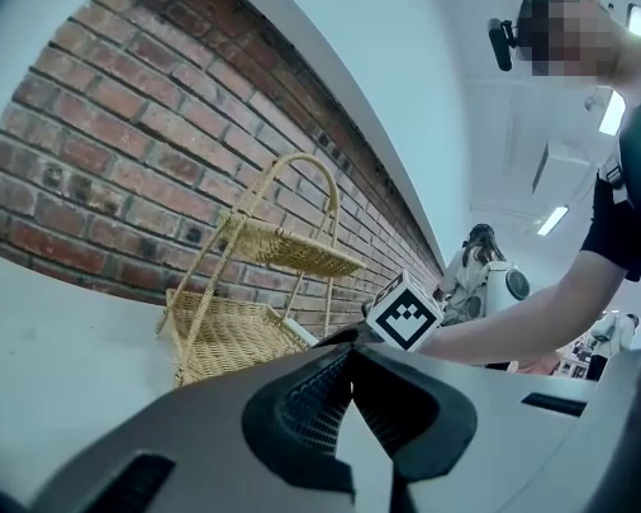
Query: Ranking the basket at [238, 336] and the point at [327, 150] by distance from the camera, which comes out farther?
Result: the point at [327, 150]
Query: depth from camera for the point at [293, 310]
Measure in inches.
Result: approx. 26.3 inches
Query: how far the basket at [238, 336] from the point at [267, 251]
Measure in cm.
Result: approx. 23.3 centimeters
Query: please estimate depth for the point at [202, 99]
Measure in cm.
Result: approx. 31.6 centimeters
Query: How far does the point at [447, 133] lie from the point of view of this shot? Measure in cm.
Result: approx. 101.6 centimeters
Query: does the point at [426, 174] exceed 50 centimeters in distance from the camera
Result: yes
